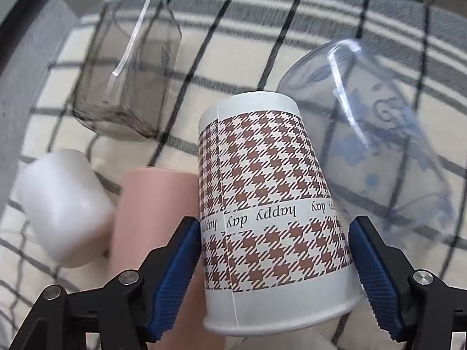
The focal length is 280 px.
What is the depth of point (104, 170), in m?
0.199
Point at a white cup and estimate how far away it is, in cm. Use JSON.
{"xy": [280, 269], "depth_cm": 8.4}
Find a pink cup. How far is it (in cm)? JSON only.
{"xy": [157, 197], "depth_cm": 13.6}
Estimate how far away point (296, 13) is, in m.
0.226
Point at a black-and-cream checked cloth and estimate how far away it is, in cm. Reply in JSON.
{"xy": [249, 19], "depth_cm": 22.7}
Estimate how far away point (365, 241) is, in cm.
9.0
